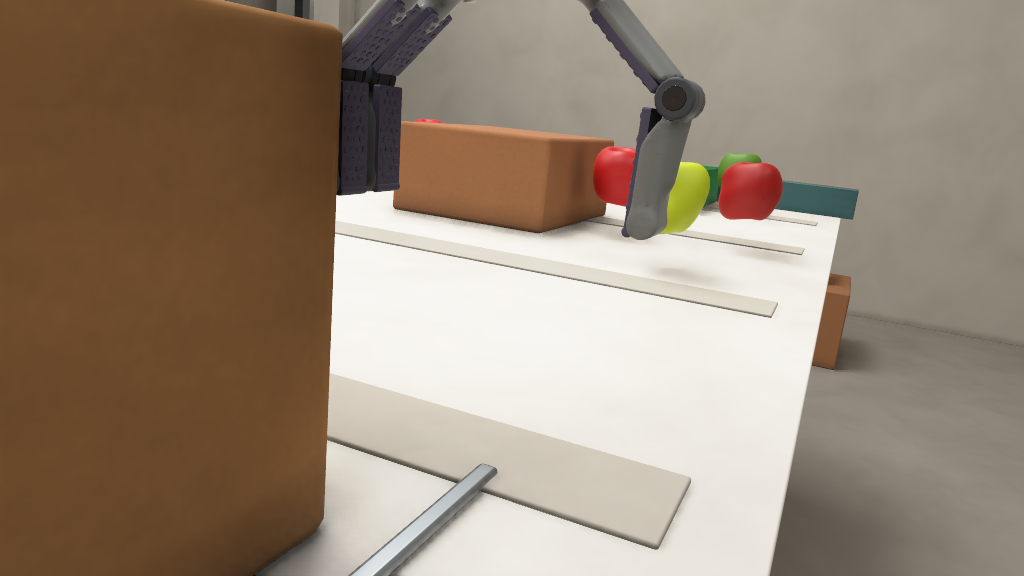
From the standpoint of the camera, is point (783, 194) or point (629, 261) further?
point (783, 194)

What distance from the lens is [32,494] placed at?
0.660ft

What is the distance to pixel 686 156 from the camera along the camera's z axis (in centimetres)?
453.6

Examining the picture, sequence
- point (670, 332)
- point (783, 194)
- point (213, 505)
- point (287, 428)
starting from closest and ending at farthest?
point (213, 505)
point (287, 428)
point (670, 332)
point (783, 194)

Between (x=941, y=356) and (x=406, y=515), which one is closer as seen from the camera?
(x=406, y=515)

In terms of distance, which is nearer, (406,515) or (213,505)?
(213,505)

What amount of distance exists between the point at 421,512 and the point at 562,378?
0.221 meters

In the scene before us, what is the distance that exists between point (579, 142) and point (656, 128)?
3.489 feet

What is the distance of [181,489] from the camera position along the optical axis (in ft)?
0.817

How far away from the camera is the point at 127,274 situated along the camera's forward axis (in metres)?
0.215

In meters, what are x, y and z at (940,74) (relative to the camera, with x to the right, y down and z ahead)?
(2.313, -1.153, 3.893)

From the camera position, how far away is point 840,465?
2266mm

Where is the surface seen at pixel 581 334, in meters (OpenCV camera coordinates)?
(0.065, 0.043, 0.673)

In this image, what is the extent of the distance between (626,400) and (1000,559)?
183.8 cm

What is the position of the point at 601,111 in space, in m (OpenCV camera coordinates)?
(0.585, -1.154, 4.715)

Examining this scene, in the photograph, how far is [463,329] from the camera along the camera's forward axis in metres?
0.653

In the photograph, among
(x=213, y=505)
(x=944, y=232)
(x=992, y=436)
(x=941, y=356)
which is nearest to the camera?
(x=213, y=505)

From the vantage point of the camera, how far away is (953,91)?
3882mm

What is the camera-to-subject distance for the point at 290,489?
30.2 centimetres

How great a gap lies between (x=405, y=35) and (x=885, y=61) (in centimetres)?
439.5

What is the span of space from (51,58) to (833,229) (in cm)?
175.0

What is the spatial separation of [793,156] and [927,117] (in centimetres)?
70.6

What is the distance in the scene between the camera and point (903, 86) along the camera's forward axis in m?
3.975
